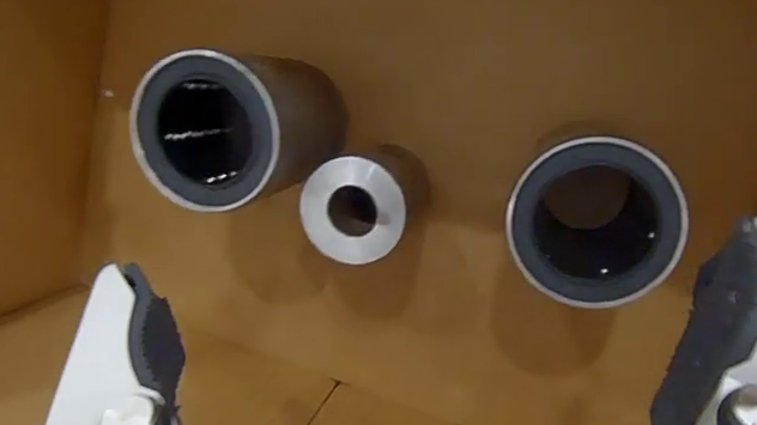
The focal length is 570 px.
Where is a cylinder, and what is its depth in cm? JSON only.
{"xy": [225, 131], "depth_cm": 20.6}
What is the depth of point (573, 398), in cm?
25.2
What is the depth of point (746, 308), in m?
0.087
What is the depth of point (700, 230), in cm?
22.7
